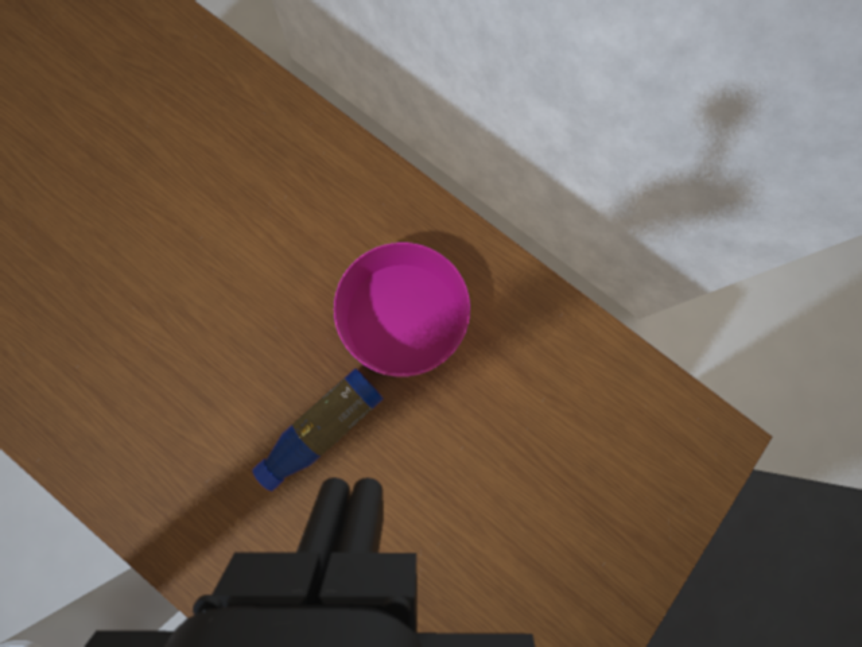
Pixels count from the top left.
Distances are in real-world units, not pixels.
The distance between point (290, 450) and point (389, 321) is 16.9 cm.
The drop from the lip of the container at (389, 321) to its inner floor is 5.5 cm.
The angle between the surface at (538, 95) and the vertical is 0 degrees.
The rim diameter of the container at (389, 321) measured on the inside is 13.4 cm.
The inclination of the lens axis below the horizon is 79 degrees.
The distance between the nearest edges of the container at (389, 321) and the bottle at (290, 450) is 0.8 cm.
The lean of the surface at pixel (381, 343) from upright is 90 degrees.
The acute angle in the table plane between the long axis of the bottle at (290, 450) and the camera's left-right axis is 43 degrees.
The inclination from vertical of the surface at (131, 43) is 90 degrees.
